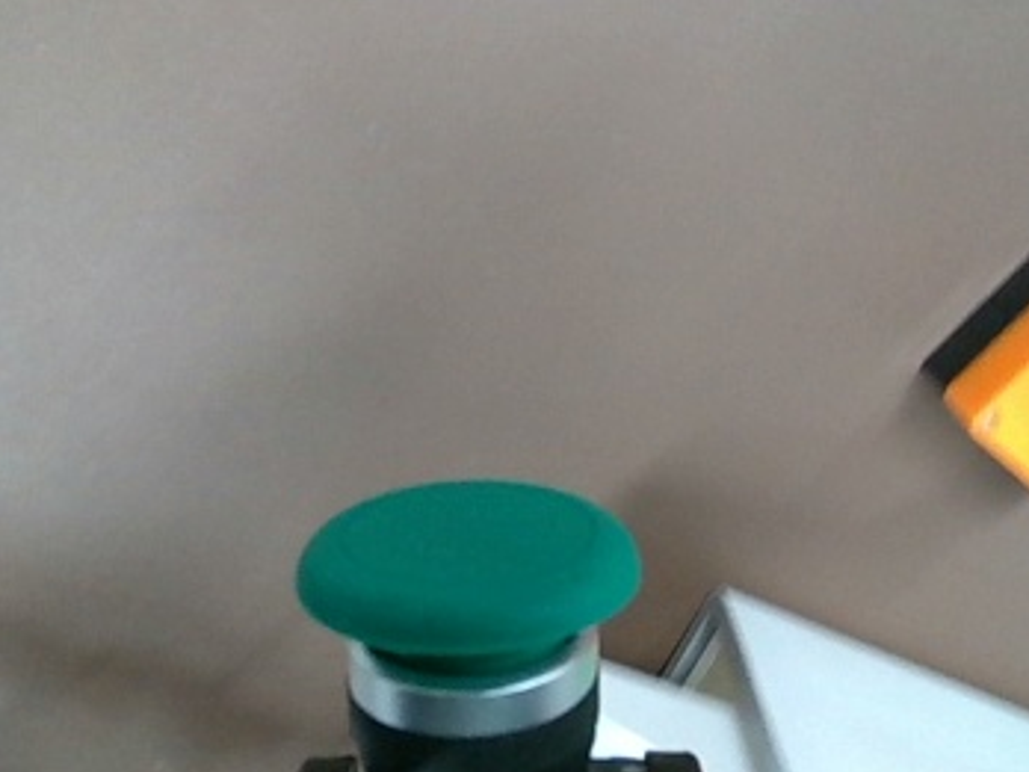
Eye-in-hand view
Question: Report the depth value at the green-capped button.
[A] 20.3 cm
[B] 33.5 cm
[C] 55.2 cm
[D] 12.3 cm
Answer: D

Question: Would the green-capped button go between two walls 8 cm apart?
[A] Yes
[B] No
Answer: A

